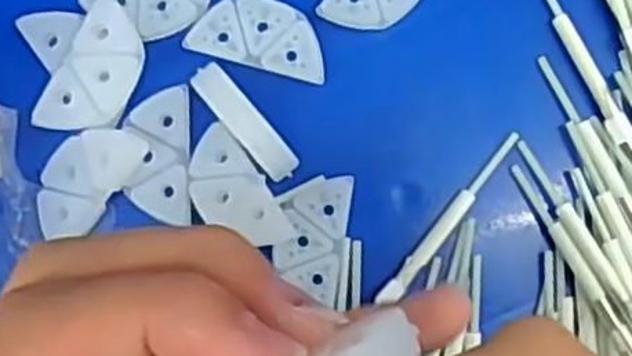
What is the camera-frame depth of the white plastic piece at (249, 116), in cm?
25.4
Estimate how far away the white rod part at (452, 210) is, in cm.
25.7
